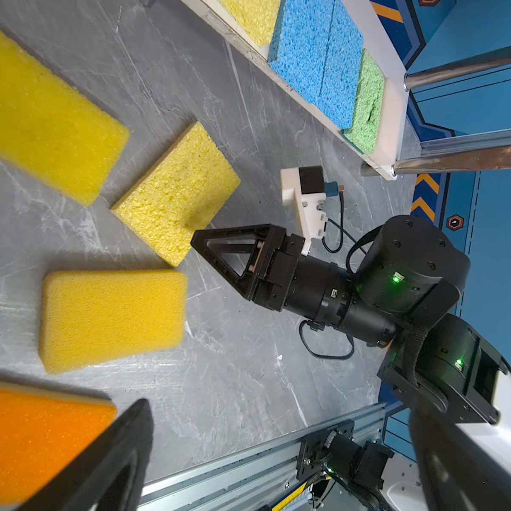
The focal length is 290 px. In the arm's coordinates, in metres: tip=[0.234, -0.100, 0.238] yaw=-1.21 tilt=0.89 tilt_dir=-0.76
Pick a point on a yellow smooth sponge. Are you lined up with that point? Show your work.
Yellow smooth sponge: pixel (112, 314)
Going straight down, the gripper lands at: (88, 297)
Gap right in the image: about 0.016 m
Gap up in the image: about -0.018 m
Image right, in the arm's axes = (cos(yaw), sin(yaw)) = (cos(-1.21), sin(-1.21)) = (0.353, -0.936)
Image up, in the arm's axes = (-sin(yaw), cos(yaw)) = (0.936, 0.353)
Move = gap right * image right + gap up * image up = 0.016 * (0.353, -0.936) + (-0.018) * (0.936, 0.353) = (-0.011, -0.021) m
Target = tip + move = (0.234, -0.100) + (-0.011, -0.021) = (0.223, -0.121) m
Length of the move = sqrt((-0.011)^2 + (-0.021)^2) = 0.024 m
Lined up (within 0.02 m)? 0.024 >= 0.02, so no
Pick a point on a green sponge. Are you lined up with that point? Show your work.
Green sponge: pixel (362, 133)
Going straight down, the gripper lands at: (88, 297)
Gap right in the image: about 0.331 m
Gap up in the image: about 0.167 m
Image right, in the arm's axes = (cos(yaw), sin(yaw)) = (cos(-1.21), sin(-1.21)) = (0.353, -0.936)
Image up, in the arm's axes = (-sin(yaw), cos(yaw)) = (0.936, 0.353)
Move = gap right * image right + gap up * image up = 0.331 * (0.353, -0.936) + 0.167 * (0.936, 0.353) = (0.273, -0.251) m
Target = tip + move = (0.234, -0.100) + (0.273, -0.251) = (0.507, -0.351) m
Length of the move = sqrt(0.273^2 + (-0.251)^2) = 0.371 m
Lined up (within 0.02 m)? 0.371 >= 0.02, so no
